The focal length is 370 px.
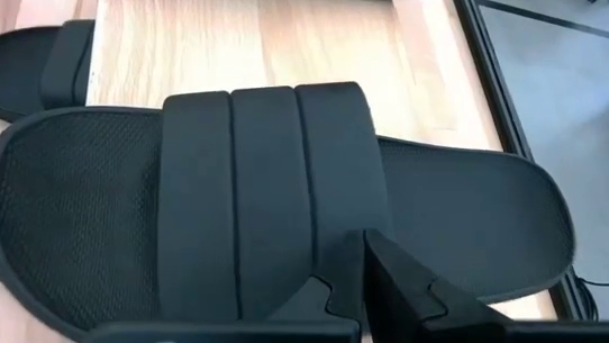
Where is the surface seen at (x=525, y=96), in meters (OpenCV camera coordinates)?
(1.155, -0.393, 1.835)

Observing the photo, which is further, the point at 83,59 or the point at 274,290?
the point at 83,59

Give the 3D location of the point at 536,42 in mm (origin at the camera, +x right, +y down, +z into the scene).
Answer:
(1356, -755, 2053)

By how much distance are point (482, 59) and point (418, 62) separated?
104 millimetres

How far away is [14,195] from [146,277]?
0.176 feet

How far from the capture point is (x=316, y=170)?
0.13 meters

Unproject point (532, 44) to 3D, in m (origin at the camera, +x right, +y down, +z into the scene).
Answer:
(1.319, -0.735, 2.037)

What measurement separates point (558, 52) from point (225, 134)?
257.6 centimetres

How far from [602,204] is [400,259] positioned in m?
2.15

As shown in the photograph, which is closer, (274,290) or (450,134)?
(274,290)

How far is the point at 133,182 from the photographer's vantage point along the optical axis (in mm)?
141

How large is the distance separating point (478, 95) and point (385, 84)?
1.012 ft

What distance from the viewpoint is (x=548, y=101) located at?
1874 millimetres

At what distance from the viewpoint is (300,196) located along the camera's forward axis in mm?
125

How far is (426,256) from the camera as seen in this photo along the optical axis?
0.488ft

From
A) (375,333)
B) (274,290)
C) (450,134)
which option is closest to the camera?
(375,333)

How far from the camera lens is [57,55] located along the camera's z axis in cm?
29.0

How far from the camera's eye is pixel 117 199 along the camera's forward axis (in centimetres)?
13.7

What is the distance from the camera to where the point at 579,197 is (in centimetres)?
165.2

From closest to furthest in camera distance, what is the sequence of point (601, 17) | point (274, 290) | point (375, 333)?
point (375, 333) < point (274, 290) < point (601, 17)

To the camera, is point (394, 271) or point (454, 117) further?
point (454, 117)

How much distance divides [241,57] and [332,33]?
2.61 inches

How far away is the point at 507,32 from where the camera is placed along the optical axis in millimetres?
2010
